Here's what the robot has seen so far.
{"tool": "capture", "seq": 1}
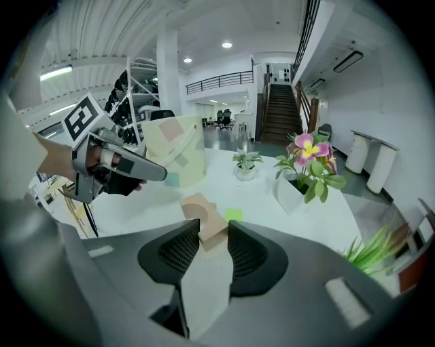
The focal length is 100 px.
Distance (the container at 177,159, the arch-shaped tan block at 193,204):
149 millimetres
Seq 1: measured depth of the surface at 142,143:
1195 millimetres
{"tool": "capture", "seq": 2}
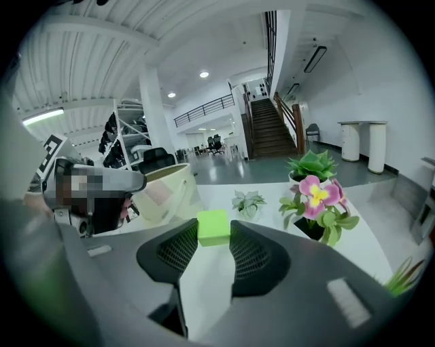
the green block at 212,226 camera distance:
103 millimetres
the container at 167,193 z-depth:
193 millimetres
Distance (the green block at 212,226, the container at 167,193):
132 millimetres
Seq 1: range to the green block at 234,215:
163 millimetres
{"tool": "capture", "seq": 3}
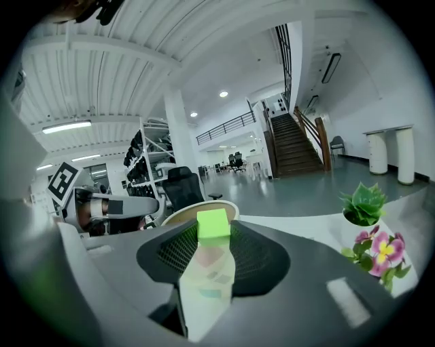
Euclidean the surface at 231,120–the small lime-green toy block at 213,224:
6423 millimetres
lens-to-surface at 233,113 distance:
5641 millimetres
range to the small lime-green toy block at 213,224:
106 millimetres
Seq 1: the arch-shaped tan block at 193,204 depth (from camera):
125 millimetres
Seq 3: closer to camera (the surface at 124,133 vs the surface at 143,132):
the surface at 143,132
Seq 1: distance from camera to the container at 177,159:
239 millimetres
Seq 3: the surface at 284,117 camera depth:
3928 millimetres
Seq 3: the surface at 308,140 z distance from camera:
2505 millimetres
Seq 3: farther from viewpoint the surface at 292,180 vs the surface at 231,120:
the surface at 231,120
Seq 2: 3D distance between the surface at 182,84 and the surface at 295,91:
5174 millimetres
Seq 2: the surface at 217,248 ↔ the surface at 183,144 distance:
6328 millimetres
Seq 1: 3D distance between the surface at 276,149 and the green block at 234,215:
2458 millimetres
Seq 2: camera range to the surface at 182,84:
4242 millimetres
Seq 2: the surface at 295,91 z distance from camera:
2723 millimetres
